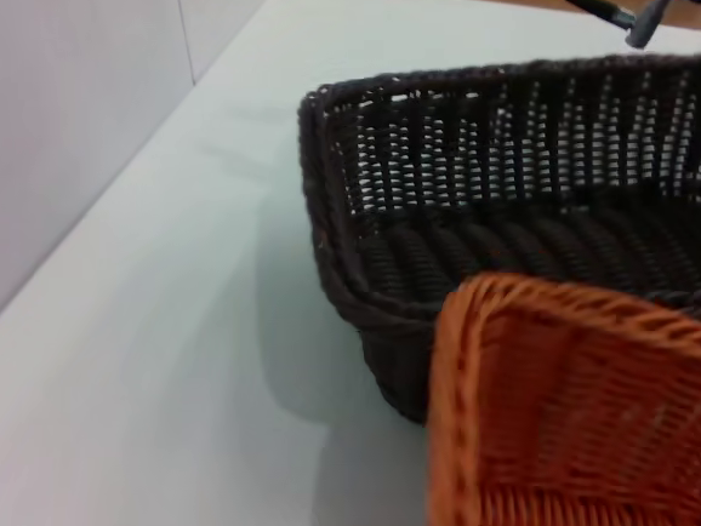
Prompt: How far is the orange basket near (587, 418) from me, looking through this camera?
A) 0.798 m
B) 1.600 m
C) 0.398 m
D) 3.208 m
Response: C

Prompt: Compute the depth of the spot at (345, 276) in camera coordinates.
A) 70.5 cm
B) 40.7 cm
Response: B

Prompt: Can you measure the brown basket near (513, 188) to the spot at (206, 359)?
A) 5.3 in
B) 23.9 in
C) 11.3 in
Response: C

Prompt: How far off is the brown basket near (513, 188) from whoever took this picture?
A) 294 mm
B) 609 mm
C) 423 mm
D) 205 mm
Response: B

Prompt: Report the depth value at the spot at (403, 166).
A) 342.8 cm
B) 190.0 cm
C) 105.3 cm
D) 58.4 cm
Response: D

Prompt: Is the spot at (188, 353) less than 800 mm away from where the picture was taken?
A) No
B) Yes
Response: B

